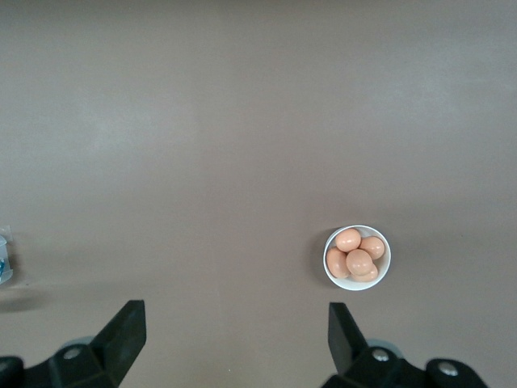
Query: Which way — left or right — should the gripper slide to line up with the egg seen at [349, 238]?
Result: Right
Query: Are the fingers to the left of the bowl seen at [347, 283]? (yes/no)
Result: Yes
